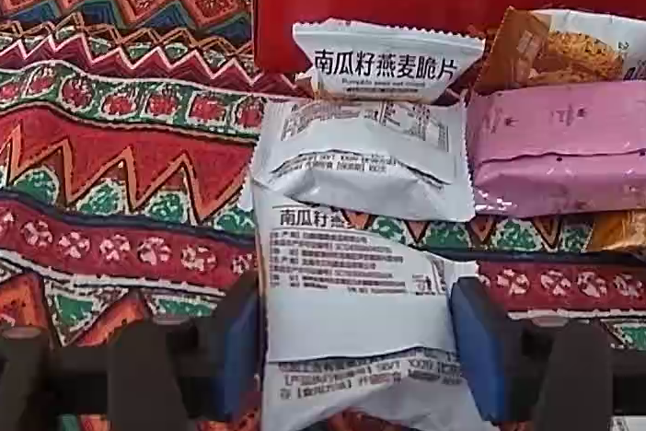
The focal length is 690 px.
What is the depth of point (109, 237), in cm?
20.8
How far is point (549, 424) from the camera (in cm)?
7.2
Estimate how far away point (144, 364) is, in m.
0.085
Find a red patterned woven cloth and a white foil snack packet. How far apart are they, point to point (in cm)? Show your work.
Red patterned woven cloth: pixel (27, 141), depth: about 23.2 cm
White foil snack packet: pixel (353, 58), depth: about 23.4 cm
Difference across the image: about 12.4 cm
Depth difference = 23.4 - 23.2 = 0.2 cm
Straight-line distance = sqrt(difference across the image^2 + depth difference^2) = sqrt(12.4^2 + 0.2^2) = 12.4 cm
